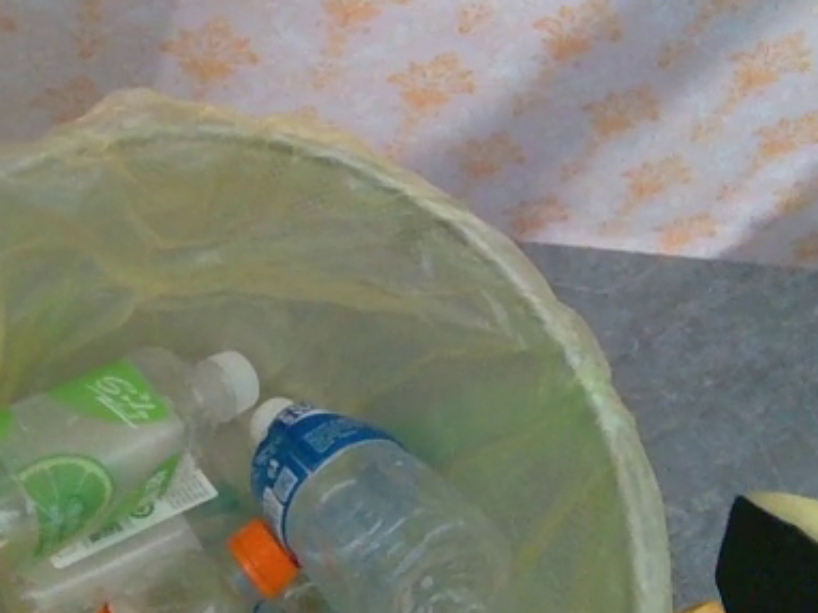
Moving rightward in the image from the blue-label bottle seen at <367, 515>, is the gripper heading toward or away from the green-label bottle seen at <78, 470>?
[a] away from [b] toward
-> [a]
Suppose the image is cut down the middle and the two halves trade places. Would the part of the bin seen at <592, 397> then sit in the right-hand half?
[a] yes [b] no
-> [b]
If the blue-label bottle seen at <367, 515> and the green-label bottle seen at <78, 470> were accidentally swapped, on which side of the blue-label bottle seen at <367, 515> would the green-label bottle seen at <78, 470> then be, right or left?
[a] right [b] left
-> [a]
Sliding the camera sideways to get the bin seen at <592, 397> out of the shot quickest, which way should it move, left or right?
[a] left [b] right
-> [a]
